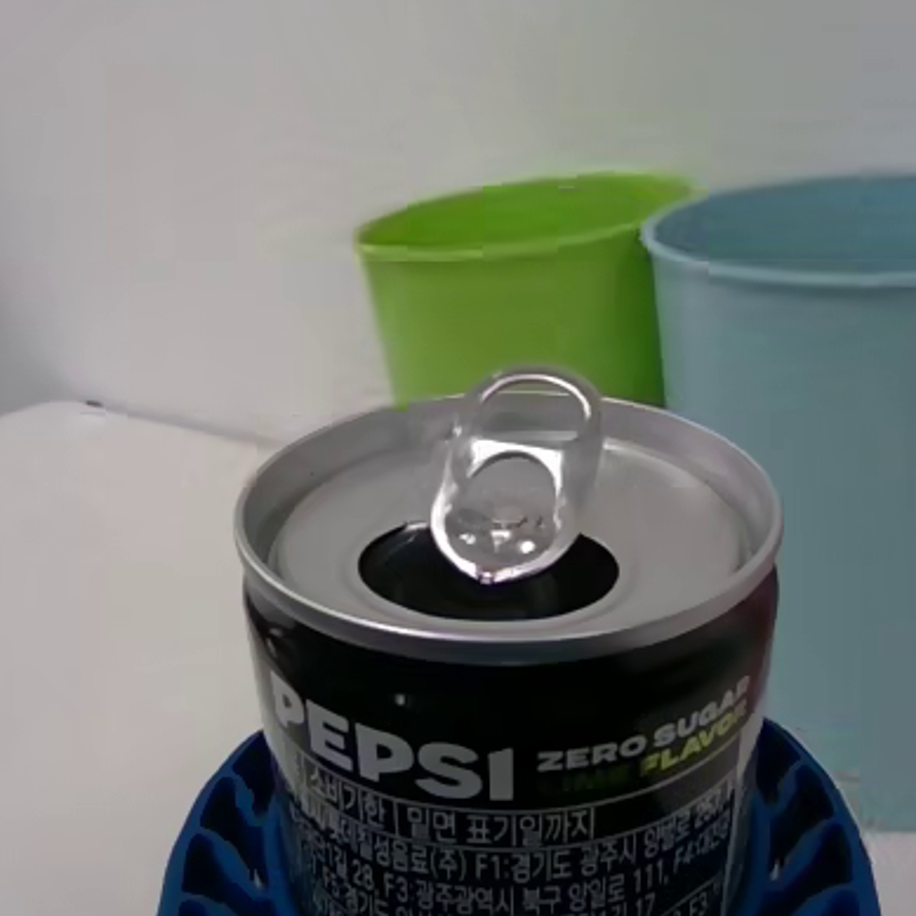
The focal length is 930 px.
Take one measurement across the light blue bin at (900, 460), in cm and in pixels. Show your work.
Real size: about 26.7 cm
Opposite edges: (864, 175), (864, 830)
Apparent size = 830 - 175 = 655 px
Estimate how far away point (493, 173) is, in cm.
53.5
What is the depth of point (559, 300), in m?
0.365
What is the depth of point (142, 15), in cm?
64.8
